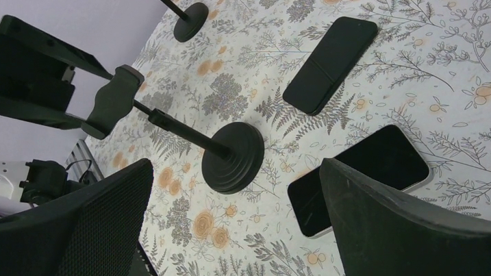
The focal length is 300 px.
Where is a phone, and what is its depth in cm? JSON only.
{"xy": [350, 35], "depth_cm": 39.9}
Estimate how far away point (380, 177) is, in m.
0.299
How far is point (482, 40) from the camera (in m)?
0.300
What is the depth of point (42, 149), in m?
0.865
